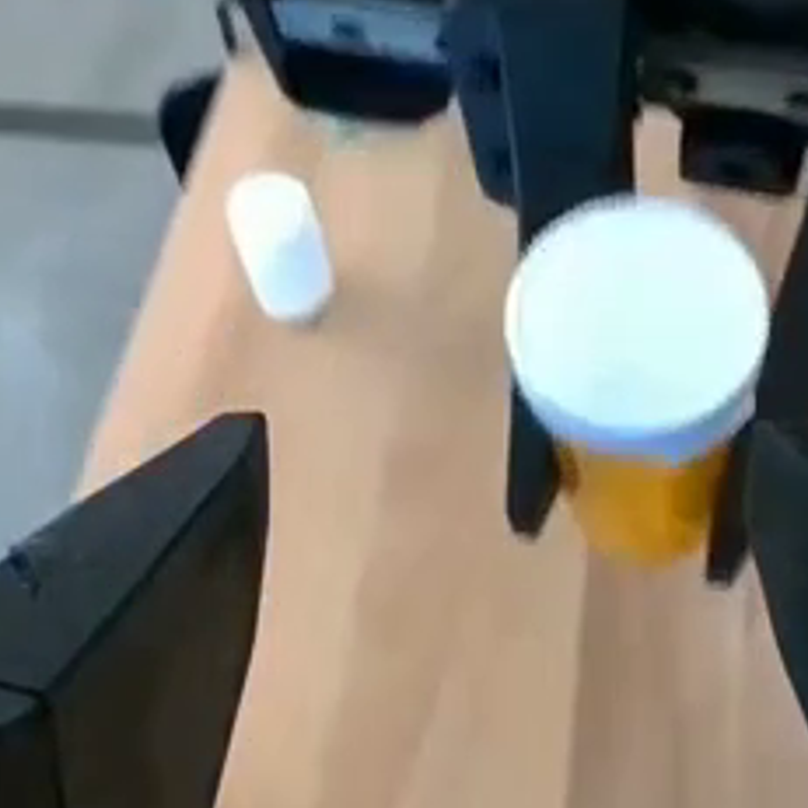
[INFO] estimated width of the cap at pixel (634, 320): 2.6 centimeters
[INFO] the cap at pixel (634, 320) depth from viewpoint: 11.4 centimeters
